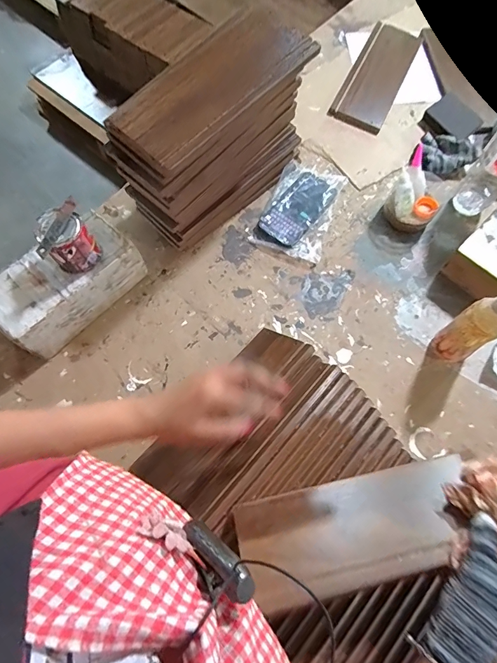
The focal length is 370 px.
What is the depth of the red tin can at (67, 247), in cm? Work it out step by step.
Opposite edges: (45, 211), (92, 268)
Real size ≈ 10.5 cm
Size in pixels = √((92 − 45)² + (268 − 211)²) = 74 px
Depth = focal length × real size ÷ size in pixels = 370 × 10.5 ÷ 74 = 52.5 cm
